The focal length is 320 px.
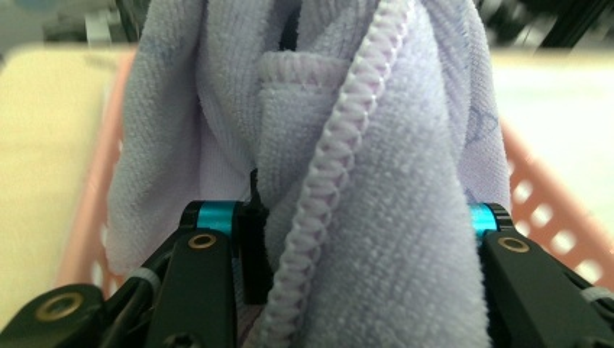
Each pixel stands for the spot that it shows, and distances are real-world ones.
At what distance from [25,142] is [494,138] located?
1.100ft

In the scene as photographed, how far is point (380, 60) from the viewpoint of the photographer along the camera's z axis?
61 mm

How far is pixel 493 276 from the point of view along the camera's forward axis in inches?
2.67

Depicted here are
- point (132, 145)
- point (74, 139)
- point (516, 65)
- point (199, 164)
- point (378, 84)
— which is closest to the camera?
point (378, 84)

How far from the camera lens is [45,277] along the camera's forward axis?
19.7cm

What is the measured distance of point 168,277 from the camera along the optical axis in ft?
0.203

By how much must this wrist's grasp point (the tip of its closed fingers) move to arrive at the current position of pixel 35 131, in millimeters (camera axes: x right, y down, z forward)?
(-244, -44, 155)

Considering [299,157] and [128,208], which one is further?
[128,208]

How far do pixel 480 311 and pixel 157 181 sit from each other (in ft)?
0.304

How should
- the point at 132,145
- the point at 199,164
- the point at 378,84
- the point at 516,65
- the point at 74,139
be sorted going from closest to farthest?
1. the point at 378,84
2. the point at 132,145
3. the point at 199,164
4. the point at 74,139
5. the point at 516,65

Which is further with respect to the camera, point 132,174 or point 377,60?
point 132,174

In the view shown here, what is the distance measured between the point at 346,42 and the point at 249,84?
0.087 feet

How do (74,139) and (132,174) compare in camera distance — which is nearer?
(132,174)

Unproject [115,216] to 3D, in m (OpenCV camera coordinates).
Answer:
(-0.064, 0.014, 0.104)

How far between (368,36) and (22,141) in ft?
1.045

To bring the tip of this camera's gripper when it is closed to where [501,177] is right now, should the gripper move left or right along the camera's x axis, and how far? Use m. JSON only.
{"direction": "right", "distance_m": 0.056}

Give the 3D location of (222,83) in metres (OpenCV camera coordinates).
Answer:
(-0.022, -0.024, 0.082)

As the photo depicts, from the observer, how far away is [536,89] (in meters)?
0.391

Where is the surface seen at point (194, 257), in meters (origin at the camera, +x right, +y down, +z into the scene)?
(-0.024, 0.018, 0.068)

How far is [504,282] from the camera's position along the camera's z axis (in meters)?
0.063

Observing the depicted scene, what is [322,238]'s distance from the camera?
2.39 inches

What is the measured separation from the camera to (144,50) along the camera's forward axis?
86mm

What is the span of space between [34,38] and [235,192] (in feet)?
6.198

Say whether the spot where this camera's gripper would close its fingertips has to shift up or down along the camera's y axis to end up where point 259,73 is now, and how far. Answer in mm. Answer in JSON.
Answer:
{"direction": "up", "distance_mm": 32}

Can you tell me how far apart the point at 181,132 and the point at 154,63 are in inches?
0.87

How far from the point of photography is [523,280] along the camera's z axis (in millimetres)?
62

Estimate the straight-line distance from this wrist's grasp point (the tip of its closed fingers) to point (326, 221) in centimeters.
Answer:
5.4
